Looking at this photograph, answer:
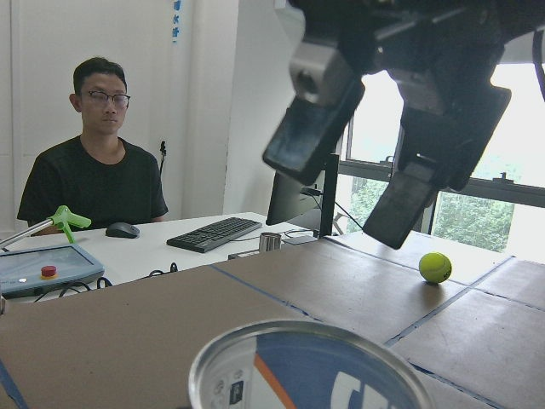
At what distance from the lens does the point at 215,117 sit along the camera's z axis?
8.354 ft

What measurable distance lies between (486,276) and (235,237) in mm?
798

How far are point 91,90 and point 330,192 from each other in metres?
0.867

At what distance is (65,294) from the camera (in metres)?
0.840

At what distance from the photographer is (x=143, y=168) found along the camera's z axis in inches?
61.73

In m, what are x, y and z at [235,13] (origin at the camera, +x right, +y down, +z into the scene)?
(-0.223, -1.151, 2.353)

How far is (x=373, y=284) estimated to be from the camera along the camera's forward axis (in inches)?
32.12

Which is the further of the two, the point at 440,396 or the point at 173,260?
the point at 173,260

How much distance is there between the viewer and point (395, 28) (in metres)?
0.195

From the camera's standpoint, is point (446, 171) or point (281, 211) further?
point (281, 211)

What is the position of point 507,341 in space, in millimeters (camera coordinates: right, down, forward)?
(368, 211, 620)

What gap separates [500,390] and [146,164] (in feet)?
4.626

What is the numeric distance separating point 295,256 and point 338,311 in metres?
0.293

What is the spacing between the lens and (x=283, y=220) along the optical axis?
1.172 meters

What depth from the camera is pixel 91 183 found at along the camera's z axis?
1.412m

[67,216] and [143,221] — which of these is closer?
[67,216]

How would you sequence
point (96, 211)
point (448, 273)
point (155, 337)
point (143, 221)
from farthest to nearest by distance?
point (143, 221) → point (96, 211) → point (448, 273) → point (155, 337)

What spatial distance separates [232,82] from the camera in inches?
95.43

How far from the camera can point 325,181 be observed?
4.152 ft

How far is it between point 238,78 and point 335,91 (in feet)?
7.784

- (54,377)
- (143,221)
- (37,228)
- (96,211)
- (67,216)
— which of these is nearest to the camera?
(54,377)

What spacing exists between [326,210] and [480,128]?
1030 mm

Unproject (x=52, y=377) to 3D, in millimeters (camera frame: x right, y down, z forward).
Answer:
(-242, 187, 432)
